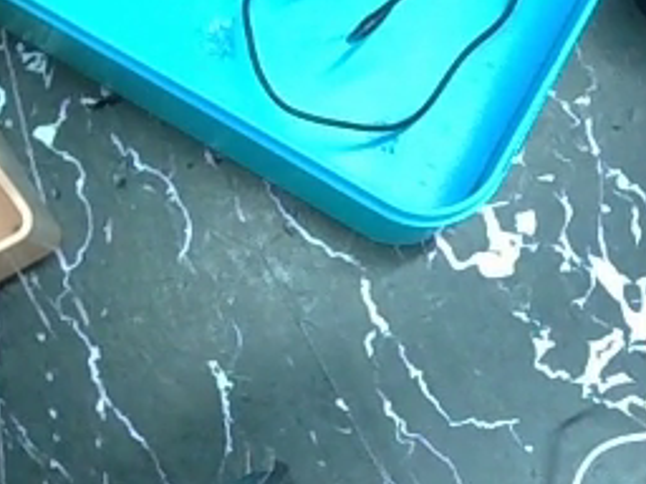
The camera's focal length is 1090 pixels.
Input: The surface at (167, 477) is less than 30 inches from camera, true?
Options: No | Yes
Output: Yes
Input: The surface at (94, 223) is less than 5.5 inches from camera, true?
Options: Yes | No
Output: No
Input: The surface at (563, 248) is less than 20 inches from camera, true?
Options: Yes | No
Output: Yes
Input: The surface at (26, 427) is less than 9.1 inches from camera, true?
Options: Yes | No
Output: No
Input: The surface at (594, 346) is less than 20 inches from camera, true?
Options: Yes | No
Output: Yes
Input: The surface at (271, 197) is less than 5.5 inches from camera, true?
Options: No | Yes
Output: No
